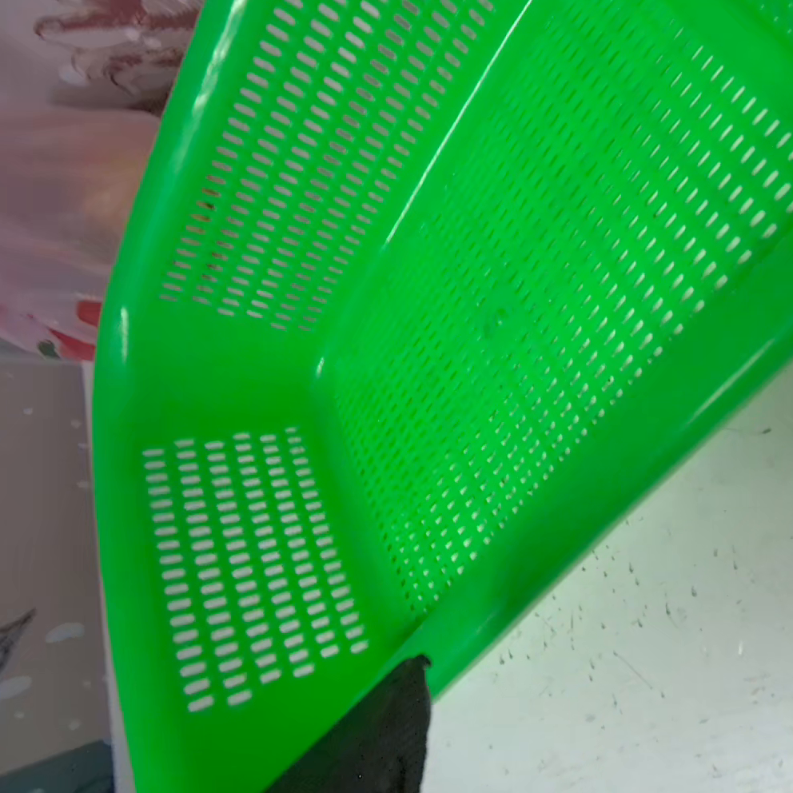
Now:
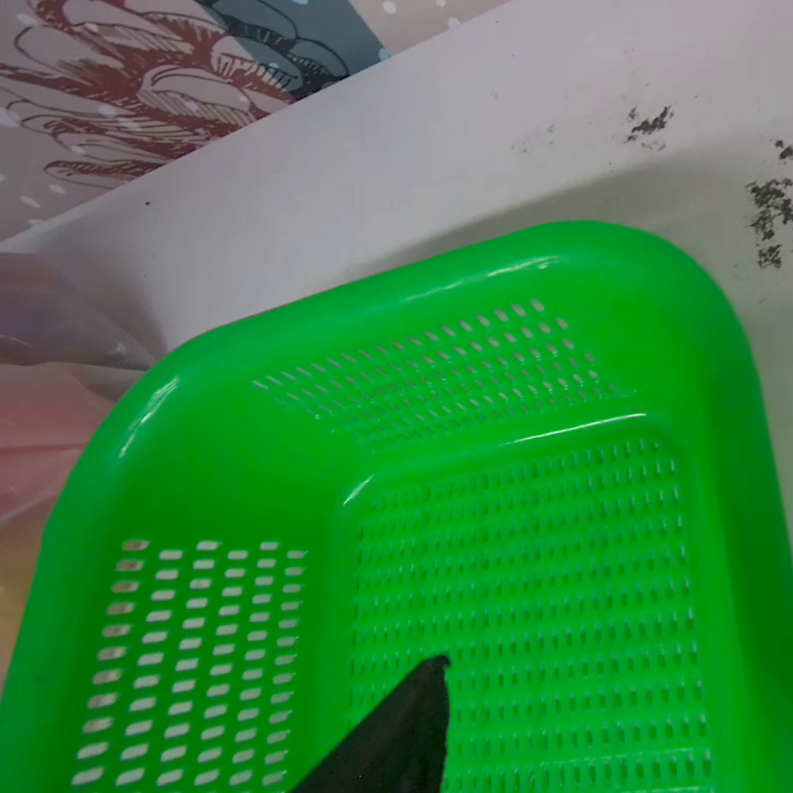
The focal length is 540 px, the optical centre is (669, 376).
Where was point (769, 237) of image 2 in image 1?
out of view
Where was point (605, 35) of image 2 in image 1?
out of view
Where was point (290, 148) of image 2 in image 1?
out of view
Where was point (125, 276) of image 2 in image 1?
hidden
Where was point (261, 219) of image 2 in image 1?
hidden
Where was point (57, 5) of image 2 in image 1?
out of view
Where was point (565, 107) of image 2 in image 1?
out of view
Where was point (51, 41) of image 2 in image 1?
out of view
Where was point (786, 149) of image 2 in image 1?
out of view
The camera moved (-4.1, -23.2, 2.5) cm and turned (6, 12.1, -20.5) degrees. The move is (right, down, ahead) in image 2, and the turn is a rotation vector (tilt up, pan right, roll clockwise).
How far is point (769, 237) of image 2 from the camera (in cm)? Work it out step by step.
Same point in image 1: out of view, so can't triangulate
Depth ≈ 26.3 cm
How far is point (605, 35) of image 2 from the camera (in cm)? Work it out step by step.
Same point in image 1: out of view, so can't triangulate
Depth ≈ 33.6 cm
